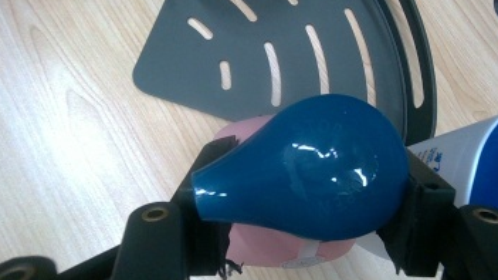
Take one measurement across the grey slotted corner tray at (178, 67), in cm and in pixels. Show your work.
True size ≈ 21.9 cm
Edges: (139, 61), (430, 61)
Size in pixels = 430 - 139 = 291 px
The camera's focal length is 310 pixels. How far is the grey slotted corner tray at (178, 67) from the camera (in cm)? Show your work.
Distance = focal length · true size / size in pixels = 310 · 21.9 / 291 = 23.3 cm
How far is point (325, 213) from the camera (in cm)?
7.4
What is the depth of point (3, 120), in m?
0.218
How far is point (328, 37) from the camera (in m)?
0.261
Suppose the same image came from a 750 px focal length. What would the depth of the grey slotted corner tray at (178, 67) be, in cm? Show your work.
Distance = focal length · true size / size in pixels = 750 · 21.9 / 291 = 56.4 cm
